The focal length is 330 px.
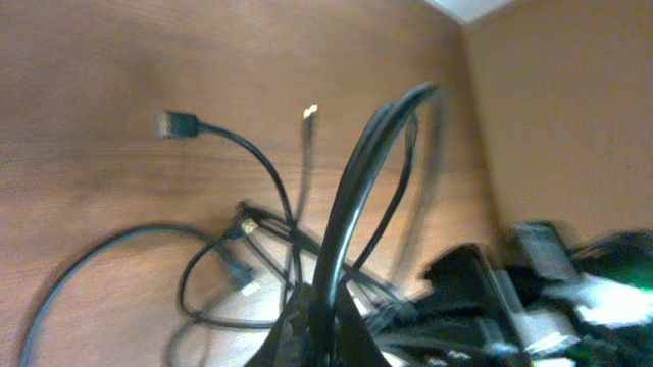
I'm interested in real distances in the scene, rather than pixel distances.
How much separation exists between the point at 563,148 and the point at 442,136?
30.3 cm

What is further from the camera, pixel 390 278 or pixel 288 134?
pixel 390 278

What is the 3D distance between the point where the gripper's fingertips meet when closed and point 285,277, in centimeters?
31.6

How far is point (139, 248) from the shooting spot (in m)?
0.298

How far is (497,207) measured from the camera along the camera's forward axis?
2.854ft

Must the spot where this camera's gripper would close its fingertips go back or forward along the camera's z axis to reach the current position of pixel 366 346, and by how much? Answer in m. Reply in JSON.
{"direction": "back", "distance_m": 0.034}

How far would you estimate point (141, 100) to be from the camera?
0.320 metres

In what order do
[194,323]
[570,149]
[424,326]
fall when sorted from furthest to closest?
[570,149], [194,323], [424,326]

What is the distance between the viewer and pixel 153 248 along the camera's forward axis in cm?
30.7

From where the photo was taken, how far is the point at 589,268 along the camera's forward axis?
0.523ft

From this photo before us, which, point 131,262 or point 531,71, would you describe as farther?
point 531,71

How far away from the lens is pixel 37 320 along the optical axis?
246mm

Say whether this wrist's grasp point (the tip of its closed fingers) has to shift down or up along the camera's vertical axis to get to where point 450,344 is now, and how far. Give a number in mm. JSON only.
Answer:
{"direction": "down", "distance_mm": 58}

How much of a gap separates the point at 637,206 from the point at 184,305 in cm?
85.8

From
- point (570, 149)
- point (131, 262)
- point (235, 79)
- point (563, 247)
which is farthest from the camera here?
point (570, 149)

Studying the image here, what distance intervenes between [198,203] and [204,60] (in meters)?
0.163

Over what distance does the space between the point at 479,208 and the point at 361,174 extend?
0.796 metres

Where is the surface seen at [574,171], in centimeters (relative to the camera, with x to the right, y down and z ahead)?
(56.6, -2.8, 74.9)

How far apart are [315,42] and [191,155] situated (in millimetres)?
274

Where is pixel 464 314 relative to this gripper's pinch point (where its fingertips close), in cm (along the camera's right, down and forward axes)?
(8.6, 4.7, 10.8)

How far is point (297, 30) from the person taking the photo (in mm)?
480

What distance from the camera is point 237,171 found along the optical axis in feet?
1.238

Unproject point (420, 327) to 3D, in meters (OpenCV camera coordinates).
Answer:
(0.056, 0.087, 0.199)

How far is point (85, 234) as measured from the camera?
27.3 cm

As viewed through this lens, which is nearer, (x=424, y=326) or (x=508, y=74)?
(x=424, y=326)

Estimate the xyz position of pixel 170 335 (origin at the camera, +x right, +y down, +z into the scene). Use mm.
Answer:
(-145, 140, 304)

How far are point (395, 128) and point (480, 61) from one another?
95.1 cm
